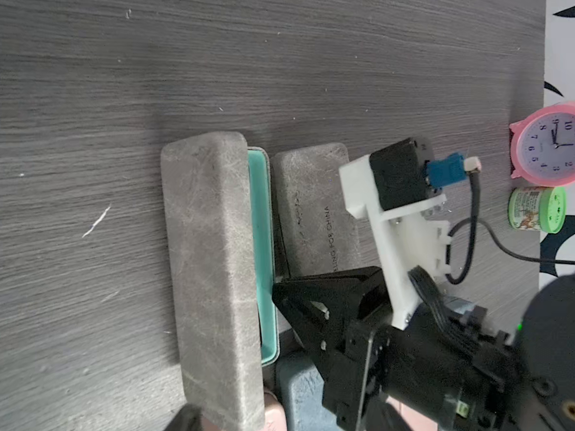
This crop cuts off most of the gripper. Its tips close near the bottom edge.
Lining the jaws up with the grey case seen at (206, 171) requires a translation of 0.037 m left and 0.043 m up.
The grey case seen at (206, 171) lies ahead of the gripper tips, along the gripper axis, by 0.104 m.
